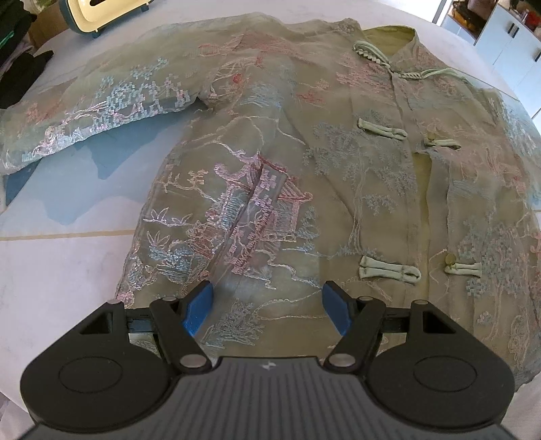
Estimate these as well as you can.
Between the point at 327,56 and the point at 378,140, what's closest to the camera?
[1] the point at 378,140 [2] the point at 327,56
[1]
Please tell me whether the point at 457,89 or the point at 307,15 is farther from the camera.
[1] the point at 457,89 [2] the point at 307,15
[2]
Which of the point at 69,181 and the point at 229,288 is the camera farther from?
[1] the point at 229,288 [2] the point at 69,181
[2]
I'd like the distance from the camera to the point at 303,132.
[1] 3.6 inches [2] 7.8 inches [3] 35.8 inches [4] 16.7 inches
[2]
